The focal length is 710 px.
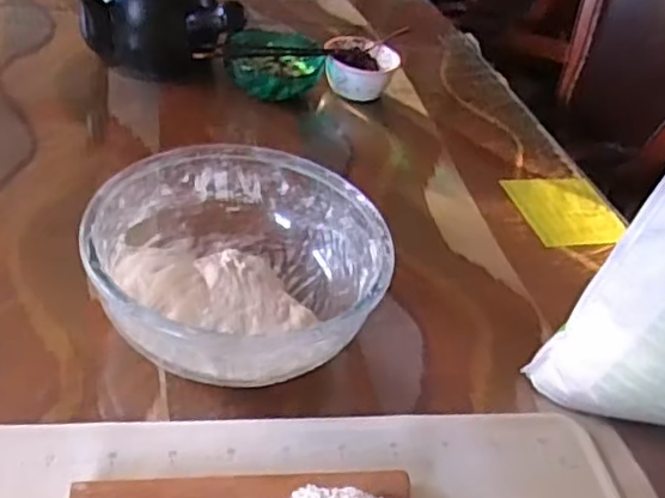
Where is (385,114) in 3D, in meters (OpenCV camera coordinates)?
(0.085, -0.214, 1.132)

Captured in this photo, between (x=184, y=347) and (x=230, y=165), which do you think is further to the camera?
(x=230, y=165)

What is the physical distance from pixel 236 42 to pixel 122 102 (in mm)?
200

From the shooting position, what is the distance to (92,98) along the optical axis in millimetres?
1105

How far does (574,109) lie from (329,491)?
4.752 ft

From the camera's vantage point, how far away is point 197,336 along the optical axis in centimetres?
59.4

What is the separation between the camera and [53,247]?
2.507 feet

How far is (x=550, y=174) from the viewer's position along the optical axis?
108.3cm

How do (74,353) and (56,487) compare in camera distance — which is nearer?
(56,487)

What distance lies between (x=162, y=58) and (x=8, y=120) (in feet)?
0.852

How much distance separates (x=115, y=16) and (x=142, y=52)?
0.217 feet

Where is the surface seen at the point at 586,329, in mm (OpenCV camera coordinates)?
(238, 75, 665)

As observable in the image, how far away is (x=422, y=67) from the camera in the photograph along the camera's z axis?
124.8 cm

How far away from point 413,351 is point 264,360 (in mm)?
202

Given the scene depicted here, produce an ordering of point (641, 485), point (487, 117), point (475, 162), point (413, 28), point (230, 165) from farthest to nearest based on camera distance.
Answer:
point (413, 28) > point (487, 117) > point (475, 162) > point (230, 165) > point (641, 485)

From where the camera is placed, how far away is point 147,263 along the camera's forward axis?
69.3 cm

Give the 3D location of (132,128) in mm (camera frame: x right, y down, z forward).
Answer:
(-281, -168, 996)

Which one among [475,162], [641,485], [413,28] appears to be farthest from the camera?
[413,28]

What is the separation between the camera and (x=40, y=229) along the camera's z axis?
0.780 m

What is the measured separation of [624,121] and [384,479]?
51.40 inches

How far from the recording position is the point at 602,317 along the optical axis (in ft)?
2.118

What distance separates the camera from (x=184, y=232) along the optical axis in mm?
786

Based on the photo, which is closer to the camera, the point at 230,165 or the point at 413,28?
the point at 230,165
